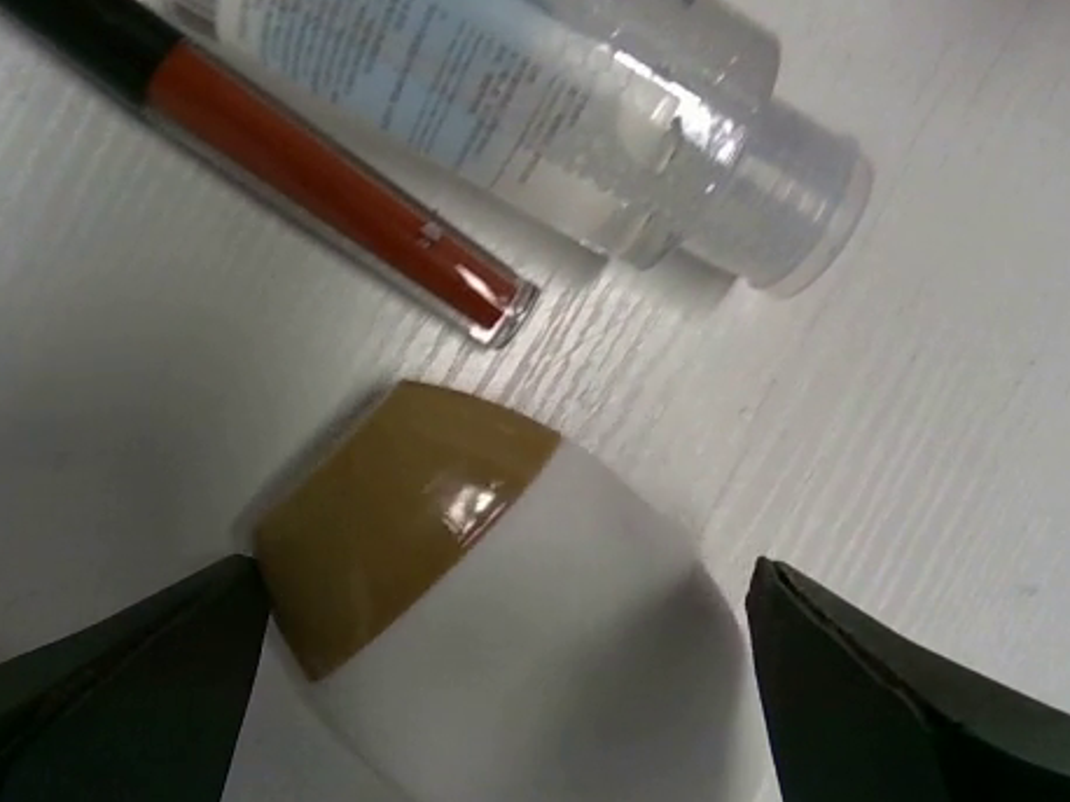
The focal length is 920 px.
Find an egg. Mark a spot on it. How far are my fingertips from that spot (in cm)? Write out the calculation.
Where the fingertips would meet: at (503, 581), depth ≈ 14.9 cm
Egg: at (543, 690), depth ≈ 14.5 cm
Forward = object depth - fingertip depth = 14.5 - 14.9 = -0.4 cm
Right of the fingertips ≈ 0.6 cm
Down from the fingertips ≈ 1.7 cm
Total distance = √(forward² + right² + down²) = √((-0.4)² + 0.6² + 1.7²) = 1.8 cm
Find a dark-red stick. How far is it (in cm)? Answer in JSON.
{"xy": [239, 129], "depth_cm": 13.7}
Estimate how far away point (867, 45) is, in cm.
16.9
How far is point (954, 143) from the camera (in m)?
0.17
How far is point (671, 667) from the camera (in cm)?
15.2
